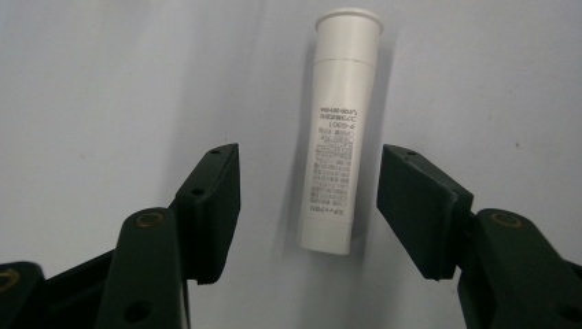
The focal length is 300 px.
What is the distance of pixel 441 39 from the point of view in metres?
0.13

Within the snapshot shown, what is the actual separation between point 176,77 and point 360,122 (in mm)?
92

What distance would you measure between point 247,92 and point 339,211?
69 millimetres

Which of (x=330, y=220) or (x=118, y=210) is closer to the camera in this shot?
(x=330, y=220)

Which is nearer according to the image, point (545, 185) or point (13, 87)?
point (545, 185)

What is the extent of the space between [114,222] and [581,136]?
207 mm

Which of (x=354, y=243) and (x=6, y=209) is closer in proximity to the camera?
(x=354, y=243)

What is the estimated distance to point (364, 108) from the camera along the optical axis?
0.385ft

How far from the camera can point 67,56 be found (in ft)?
0.51

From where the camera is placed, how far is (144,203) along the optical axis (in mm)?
144

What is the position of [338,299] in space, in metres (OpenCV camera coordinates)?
(0.020, 0.058, 0.127)

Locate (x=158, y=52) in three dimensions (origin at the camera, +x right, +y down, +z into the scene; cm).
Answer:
(-6.6, -5.6, 14.7)

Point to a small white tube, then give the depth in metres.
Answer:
(335, 129), 0.117 metres

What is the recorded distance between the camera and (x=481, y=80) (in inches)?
4.85

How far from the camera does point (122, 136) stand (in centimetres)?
14.8

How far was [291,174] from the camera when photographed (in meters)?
0.13

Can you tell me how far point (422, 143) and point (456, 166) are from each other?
1.7 centimetres

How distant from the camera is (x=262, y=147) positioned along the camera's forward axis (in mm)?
136
